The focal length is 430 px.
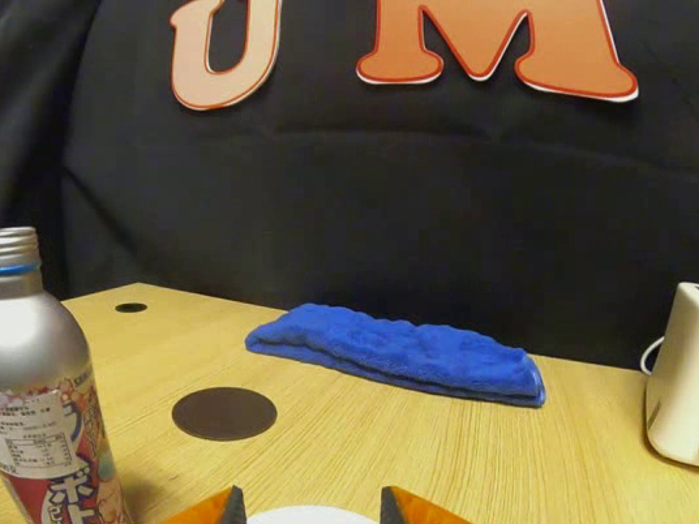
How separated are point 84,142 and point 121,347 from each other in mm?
729

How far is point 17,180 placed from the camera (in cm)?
77.8

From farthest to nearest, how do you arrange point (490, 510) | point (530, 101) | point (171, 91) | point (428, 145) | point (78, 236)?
point (78, 236) → point (171, 91) → point (428, 145) → point (530, 101) → point (490, 510)

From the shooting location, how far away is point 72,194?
92.1 centimetres

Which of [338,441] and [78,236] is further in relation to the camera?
[78,236]

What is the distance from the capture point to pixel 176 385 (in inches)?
16.12

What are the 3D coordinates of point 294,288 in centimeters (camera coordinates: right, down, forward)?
(-9.3, 5.1, 70.4)

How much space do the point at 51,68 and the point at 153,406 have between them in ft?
3.472

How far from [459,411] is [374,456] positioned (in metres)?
0.133

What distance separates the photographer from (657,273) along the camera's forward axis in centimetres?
44.1

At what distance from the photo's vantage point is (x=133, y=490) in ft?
0.752

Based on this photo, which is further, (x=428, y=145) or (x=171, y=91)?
(x=171, y=91)

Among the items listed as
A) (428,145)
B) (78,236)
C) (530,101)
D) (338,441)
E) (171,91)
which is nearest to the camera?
(338,441)

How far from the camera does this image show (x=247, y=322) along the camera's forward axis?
2.136 feet

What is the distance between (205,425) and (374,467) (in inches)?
6.22

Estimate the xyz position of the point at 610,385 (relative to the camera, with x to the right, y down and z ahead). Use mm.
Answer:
(356, 170, 459)

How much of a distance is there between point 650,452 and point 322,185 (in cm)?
59.4

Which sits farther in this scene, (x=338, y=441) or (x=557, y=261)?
(x=557, y=261)

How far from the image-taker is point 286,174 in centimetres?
66.9

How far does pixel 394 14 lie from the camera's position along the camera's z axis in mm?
527

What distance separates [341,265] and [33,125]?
2.910 ft

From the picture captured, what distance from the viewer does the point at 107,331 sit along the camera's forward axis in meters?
0.557

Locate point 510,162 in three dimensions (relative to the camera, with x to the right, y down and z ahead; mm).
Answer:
(213, -153, 513)
